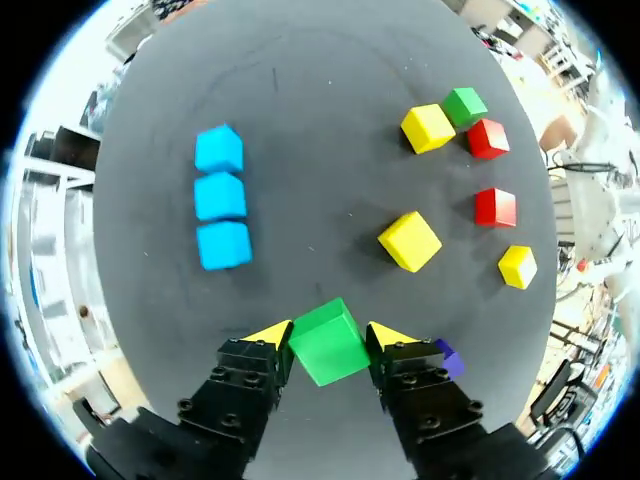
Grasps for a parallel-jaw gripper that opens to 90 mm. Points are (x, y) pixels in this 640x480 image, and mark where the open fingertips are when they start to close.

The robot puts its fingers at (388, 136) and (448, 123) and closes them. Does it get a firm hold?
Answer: Yes

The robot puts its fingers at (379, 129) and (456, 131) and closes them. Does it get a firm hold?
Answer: Yes

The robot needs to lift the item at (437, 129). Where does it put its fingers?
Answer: [[394, 104], [452, 163]]

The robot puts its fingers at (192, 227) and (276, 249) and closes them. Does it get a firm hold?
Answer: Yes

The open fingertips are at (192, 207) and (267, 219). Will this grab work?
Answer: Yes

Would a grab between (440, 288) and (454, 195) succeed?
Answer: No

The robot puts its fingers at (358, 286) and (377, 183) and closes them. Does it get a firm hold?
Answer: No

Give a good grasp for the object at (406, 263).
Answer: [[379, 264], [426, 219]]

